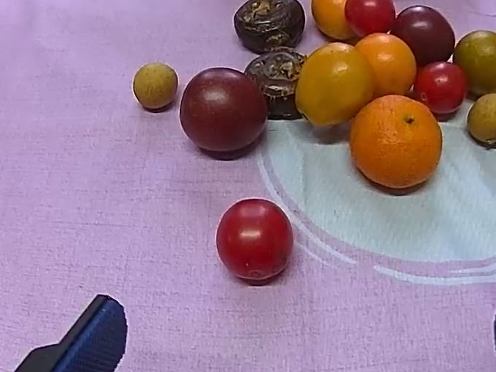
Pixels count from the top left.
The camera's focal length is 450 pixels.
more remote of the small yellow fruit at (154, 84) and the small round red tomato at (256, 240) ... the small yellow fruit
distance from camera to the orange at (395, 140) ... 19.3 cm
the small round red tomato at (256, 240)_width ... 3.0 cm
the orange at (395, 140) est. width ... 4.2 cm
